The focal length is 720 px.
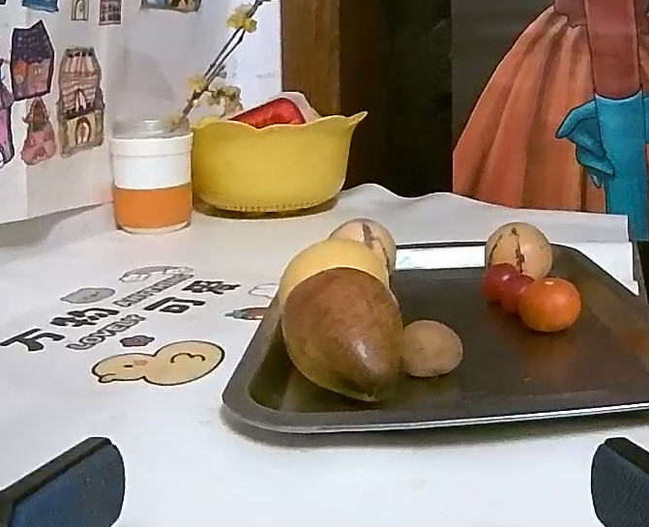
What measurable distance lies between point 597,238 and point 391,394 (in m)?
0.41

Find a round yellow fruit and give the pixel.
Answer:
(329, 258)

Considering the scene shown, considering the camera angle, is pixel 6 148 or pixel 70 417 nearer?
pixel 70 417

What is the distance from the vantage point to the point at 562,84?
1.00m

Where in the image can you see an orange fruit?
(550,303)

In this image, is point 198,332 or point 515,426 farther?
point 198,332

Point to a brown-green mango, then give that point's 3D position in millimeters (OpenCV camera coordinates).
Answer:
[342, 335], at (7, 29, 290)

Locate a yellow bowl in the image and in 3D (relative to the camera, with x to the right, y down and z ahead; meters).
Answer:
[275, 170], at (-0.050, -0.093, 0.725)

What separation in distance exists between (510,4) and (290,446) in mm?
901

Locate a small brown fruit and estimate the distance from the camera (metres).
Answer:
(432, 349), 0.318 metres

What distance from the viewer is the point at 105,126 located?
2.255 ft

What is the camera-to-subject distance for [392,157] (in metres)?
1.11

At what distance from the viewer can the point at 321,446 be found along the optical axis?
0.27m

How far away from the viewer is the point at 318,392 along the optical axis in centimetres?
30.9

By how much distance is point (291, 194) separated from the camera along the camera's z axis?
74.4 cm

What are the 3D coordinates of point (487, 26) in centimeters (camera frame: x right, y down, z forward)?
(23.9, -35.2, 101.3)

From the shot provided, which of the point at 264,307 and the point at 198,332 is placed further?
the point at 264,307

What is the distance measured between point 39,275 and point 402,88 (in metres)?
0.70

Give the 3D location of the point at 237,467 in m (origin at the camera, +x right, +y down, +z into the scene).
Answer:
(-0.032, 0.073, 0.252)

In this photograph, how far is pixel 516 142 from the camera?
3.412 ft

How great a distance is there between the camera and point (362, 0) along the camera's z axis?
93.9cm

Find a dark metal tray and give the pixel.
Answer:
[602, 378]

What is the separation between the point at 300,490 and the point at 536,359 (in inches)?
6.00
